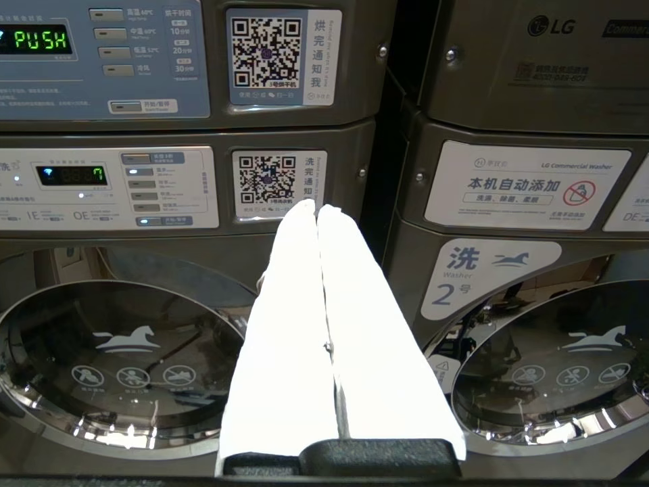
### Whats the length of the white printed label @ 505,187
A rough figure will do.
Around 192 millimetres

### How far does the camera sit from the white printed label @ 505,187? A rough figure will do.
Around 490 millimetres

